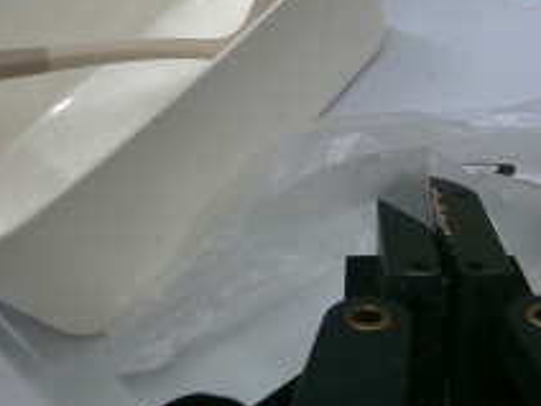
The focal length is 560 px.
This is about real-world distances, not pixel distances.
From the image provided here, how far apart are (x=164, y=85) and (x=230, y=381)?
213mm

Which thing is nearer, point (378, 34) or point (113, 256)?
point (113, 256)

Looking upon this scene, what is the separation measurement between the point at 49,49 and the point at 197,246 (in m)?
0.14

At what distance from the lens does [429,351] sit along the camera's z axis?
0.08m

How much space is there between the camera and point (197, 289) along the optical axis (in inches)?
11.13

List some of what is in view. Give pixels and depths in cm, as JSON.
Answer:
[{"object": "wooden spoon", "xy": [85, 57], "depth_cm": 33.1}]

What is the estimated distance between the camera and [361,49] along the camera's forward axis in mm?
324

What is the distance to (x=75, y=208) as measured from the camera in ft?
0.74

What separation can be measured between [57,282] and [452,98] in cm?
21.9

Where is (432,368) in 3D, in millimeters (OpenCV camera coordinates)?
(23, 23, 76)

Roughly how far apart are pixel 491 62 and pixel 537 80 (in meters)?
0.03

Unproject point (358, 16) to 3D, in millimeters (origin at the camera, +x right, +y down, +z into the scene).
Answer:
(49, -105, 304)

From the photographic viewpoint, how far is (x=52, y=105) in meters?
0.41

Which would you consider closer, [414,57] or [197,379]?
[197,379]

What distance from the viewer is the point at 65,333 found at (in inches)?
11.85

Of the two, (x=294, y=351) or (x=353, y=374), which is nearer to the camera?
(x=353, y=374)

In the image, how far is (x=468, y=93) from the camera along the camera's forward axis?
0.30 m

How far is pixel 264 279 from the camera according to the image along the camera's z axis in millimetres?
275
